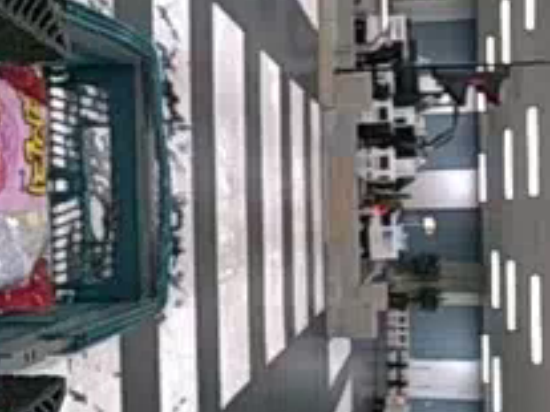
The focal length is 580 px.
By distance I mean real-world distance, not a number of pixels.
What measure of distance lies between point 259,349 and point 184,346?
131.0 centimetres

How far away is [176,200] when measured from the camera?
267.0 centimetres

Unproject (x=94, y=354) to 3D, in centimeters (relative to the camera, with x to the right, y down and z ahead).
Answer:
(-62.1, 51.3, 197.1)

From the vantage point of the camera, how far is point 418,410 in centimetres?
1396.0

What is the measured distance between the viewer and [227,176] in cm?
337.4

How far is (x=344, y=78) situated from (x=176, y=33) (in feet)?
13.77

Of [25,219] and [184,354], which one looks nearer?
[25,219]

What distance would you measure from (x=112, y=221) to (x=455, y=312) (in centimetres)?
1442.3

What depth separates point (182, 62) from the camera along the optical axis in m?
2.76

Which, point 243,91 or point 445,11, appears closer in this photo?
point 243,91

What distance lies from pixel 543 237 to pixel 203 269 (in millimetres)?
6144

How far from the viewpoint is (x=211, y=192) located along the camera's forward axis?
10.202 ft

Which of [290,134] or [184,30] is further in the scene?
[290,134]

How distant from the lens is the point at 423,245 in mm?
14130

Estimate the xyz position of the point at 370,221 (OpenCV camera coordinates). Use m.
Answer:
(1.514, 0.256, 9.133)

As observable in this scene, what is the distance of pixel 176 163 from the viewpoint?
268.2 centimetres

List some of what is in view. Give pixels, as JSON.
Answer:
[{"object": "teal-looking crate", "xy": [150, 168]}]

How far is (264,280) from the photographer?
408.7 cm
